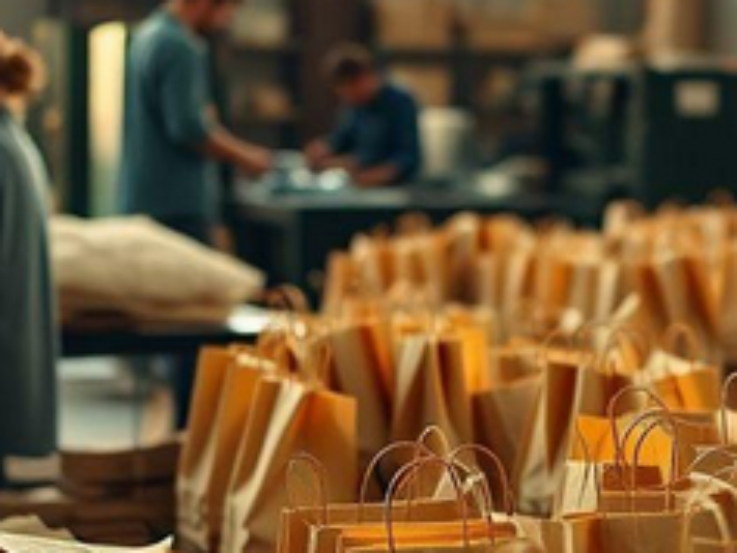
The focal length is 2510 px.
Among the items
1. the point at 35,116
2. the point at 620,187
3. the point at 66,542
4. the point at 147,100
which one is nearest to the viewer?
the point at 66,542

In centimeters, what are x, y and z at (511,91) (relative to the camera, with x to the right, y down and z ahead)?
(96, -124, 1682)

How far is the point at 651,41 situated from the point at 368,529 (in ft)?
46.5

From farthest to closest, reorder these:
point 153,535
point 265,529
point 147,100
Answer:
point 147,100, point 153,535, point 265,529

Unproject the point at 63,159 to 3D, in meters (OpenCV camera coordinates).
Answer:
(-1.75, -0.68, 14.79)

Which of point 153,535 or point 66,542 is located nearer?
point 66,542

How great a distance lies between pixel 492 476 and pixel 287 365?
0.55m

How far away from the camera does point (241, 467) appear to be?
455 centimetres

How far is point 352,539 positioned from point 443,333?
1.95 metres

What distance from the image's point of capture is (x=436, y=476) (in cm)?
427

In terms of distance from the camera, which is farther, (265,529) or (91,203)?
(91,203)

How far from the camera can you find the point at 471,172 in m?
14.2

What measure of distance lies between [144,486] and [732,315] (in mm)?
1739

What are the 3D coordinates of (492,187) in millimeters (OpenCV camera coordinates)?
(646, -461, 13089)

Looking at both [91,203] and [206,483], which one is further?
[91,203]

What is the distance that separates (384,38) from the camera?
16.5 meters

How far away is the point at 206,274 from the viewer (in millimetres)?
6740

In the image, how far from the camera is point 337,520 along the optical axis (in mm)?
3405

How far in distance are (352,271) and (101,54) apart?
736 cm

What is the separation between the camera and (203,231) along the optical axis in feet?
30.7

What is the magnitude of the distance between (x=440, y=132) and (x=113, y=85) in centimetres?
185

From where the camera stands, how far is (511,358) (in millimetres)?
5040

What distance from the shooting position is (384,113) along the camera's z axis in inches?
483
